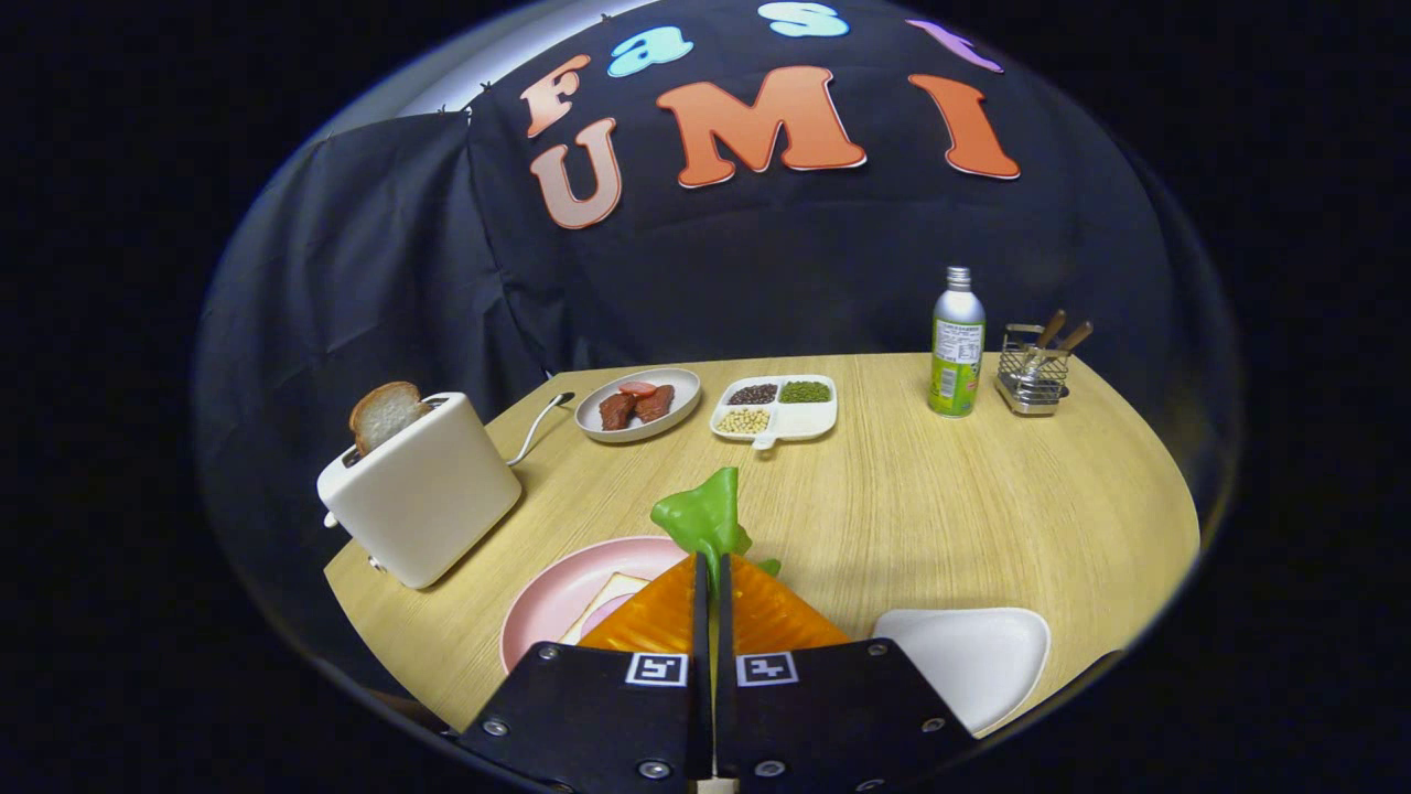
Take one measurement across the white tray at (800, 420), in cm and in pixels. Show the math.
Physical size ~ 16.1 cm
Edge pixels: (713, 415), (837, 408)
Size in the image = sqrt((837 - 713)**2 + (415 - 408)**2) = 124 px
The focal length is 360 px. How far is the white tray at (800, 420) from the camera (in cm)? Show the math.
Depth = focal length * physical size / size in the image = 360 * 16.1 / 124 = 46.7 cm
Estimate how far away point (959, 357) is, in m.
0.33
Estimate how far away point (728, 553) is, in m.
0.14
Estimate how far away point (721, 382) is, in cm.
61.5
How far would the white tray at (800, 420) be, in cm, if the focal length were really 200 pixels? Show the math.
Depth = focal length * physical size / size in the image = 200 * 16.1 / 124 = 26.0 cm
